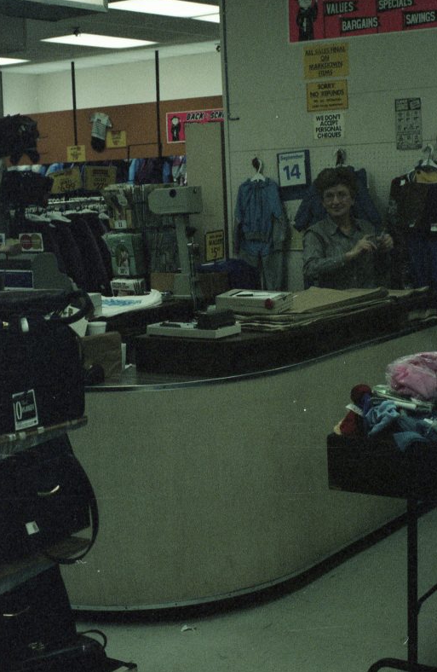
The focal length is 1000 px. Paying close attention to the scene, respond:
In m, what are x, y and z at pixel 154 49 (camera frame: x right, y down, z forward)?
(-0.79, -3.54, 12.34)

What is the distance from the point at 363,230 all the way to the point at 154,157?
7547mm

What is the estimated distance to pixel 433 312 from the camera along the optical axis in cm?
492

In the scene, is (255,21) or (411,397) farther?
(255,21)

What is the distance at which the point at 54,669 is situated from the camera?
7.34ft

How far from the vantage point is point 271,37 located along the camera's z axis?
578cm

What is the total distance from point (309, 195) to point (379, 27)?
0.98 meters

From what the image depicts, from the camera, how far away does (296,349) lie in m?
3.79

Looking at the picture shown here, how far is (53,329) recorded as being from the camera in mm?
2232

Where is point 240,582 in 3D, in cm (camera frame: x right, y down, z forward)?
(8, 89, 359)

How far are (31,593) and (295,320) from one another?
5.82 ft

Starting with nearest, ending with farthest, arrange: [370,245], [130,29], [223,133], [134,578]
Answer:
[134,578] → [370,245] → [223,133] → [130,29]

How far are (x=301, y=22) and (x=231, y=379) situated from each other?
2.93 m

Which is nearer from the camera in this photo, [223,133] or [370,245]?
[370,245]

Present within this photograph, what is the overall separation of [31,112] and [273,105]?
372 inches

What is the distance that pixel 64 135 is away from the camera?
546 inches

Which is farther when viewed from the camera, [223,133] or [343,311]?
[223,133]

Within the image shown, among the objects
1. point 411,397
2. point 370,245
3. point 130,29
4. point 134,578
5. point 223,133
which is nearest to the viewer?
point 411,397

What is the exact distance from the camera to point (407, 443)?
278 cm

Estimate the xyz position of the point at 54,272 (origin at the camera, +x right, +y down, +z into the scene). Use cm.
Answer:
(-54, -21, 331)

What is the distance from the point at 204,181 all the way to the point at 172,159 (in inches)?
204

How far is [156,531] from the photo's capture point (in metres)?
3.46

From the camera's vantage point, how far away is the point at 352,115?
5.58 metres
